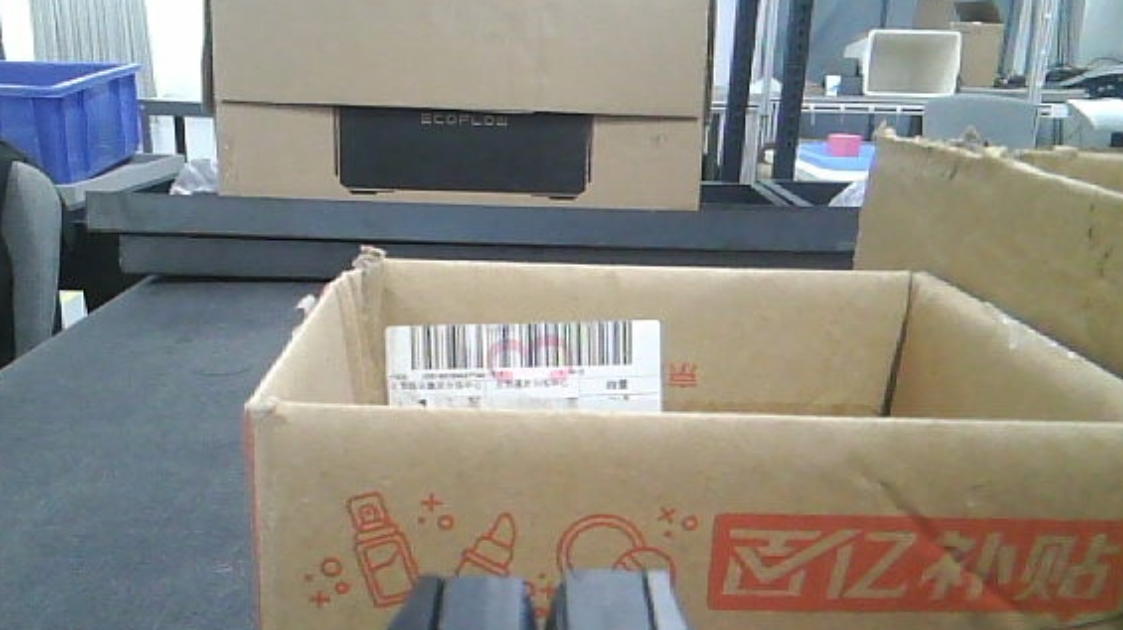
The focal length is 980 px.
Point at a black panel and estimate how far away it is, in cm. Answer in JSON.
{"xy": [464, 156], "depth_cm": 93.9}
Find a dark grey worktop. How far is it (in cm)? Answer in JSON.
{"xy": [92, 525], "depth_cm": 48.9}
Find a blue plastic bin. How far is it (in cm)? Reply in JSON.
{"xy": [30, 106], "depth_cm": 143.8}
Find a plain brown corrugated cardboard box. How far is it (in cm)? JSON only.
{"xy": [1024, 247], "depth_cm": 33.2}
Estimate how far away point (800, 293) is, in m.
0.387
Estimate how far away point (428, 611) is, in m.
0.094
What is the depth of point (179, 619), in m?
0.408
